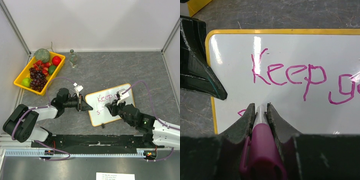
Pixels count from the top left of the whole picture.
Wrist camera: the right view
Query: distance from camera to the spot at pixel 307,11? (Unit: meters)
Result: Roughly 0.370 m from the viewpoint.
Query: distance from camera to the spot at pixel 353,90? (Unit: meters)
Result: Roughly 0.168 m from the viewpoint.
Query: distance from camera to the pink-capped marker at 264,150? (Unit: meters)
Result: Roughly 0.068 m from the viewpoint.
Query: distance from camera to the spot at pixel 209,114? (Unit: meters)
Result: Roughly 0.333 m from the viewpoint.
